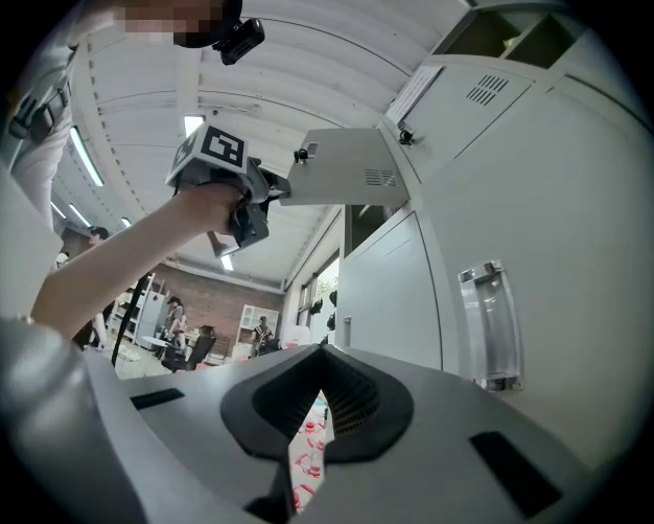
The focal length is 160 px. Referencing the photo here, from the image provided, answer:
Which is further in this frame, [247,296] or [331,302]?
[247,296]

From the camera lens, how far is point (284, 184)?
0.793 ft

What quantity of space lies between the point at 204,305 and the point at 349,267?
14.340 ft

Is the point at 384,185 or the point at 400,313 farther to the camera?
the point at 384,185

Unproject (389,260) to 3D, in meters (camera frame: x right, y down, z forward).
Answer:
(0.114, -0.002, 0.278)

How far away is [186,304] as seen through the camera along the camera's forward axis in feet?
10.07

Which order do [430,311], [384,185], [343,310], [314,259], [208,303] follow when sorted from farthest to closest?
[208,303]
[314,259]
[343,310]
[384,185]
[430,311]

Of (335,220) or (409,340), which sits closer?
(409,340)

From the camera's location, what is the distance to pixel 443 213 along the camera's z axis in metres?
0.19

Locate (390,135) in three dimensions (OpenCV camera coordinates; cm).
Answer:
(18.7, -37.5, 37.9)

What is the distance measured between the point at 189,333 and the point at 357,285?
4309 mm

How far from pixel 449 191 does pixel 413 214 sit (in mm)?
72

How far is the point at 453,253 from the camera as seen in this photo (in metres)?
0.16

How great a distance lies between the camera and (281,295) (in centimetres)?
419.0

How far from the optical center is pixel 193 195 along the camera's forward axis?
131 mm

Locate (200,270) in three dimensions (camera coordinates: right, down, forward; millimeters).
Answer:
(-3210, 193, 3336)

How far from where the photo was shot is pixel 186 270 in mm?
3300

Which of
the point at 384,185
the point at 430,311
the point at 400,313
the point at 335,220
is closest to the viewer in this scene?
the point at 430,311

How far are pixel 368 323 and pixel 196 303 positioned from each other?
4.53 m

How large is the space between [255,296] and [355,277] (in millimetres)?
4132

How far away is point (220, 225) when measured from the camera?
16.6 cm

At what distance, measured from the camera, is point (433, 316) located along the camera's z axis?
0.17m

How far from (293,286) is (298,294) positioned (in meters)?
0.25
